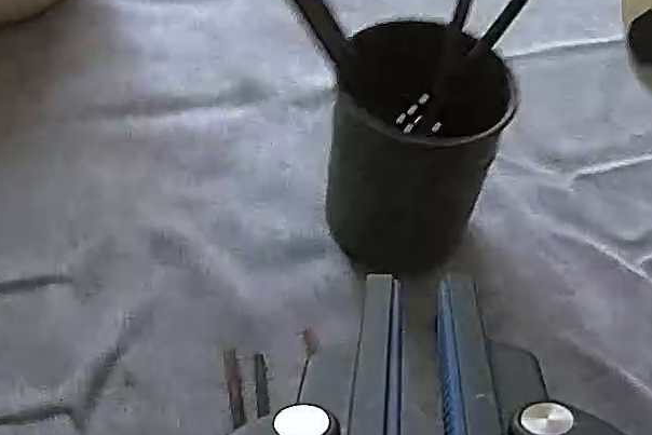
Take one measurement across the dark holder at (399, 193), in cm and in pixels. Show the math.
Real span ≈ 7.1 cm
Edge pixels: (333, 124), (488, 169)
Span in the image = sqrt((488 - 333)^2 + (169 - 124)^2) = 161 px
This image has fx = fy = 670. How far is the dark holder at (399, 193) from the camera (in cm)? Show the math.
Depth = focal length * real span / span in the image = 670 * 7.1 / 161 = 29.5 cm
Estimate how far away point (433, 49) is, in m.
0.318
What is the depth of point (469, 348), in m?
0.099
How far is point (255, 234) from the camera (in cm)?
33.4
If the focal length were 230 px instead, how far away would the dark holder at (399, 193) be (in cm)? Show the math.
Depth = focal length * real span / span in the image = 230 * 7.1 / 161 = 10.1 cm
